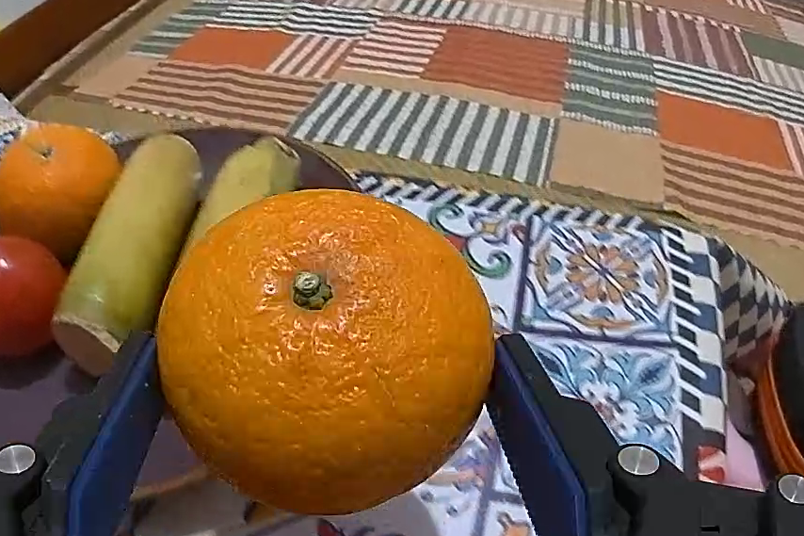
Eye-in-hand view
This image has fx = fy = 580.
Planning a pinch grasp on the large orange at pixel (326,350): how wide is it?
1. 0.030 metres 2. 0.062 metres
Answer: 2.
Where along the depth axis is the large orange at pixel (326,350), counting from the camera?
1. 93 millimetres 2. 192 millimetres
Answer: 1.
